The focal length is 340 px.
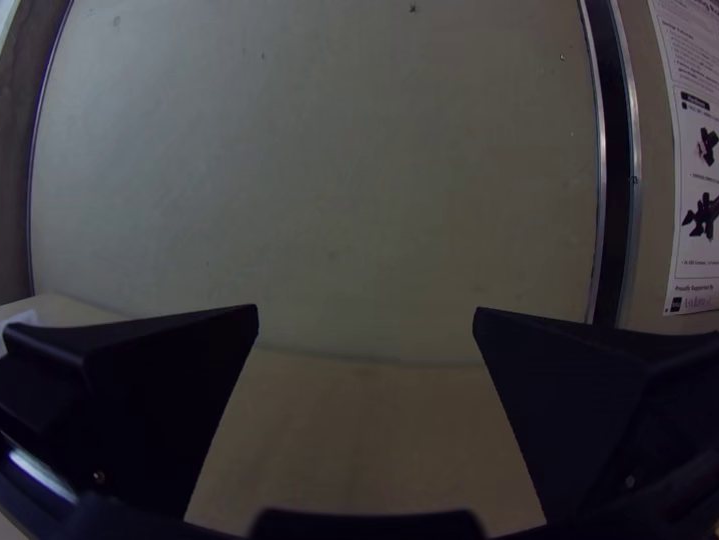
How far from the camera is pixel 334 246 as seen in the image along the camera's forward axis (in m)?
0.595

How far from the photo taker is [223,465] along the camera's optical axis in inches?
11.82

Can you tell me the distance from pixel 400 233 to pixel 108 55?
0.886 metres

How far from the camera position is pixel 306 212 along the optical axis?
592 mm

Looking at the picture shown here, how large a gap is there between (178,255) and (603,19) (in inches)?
41.15

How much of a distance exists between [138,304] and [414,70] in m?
0.763

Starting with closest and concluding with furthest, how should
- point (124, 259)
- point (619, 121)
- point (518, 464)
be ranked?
point (518, 464) < point (619, 121) < point (124, 259)

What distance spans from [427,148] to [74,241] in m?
0.897

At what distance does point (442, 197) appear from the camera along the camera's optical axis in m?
0.560

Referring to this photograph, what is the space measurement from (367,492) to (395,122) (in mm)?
544

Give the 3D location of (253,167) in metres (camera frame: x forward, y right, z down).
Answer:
(0.591, -0.197, -0.185)

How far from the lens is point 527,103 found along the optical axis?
0.514m

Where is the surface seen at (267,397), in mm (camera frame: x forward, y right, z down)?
(452, -130, 183)

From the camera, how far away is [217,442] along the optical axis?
33.4 cm

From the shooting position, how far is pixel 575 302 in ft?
1.831

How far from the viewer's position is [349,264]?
59.7 centimetres

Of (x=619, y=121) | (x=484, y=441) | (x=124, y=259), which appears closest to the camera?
(x=484, y=441)

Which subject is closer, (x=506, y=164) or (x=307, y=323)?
(x=506, y=164)

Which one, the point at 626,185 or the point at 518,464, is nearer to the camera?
the point at 518,464

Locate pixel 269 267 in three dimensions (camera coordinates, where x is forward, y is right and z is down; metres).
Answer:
(0.615, -0.165, -0.003)

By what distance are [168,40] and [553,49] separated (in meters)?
0.842

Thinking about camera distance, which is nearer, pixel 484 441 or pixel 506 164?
pixel 484 441

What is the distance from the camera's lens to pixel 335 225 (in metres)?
0.589
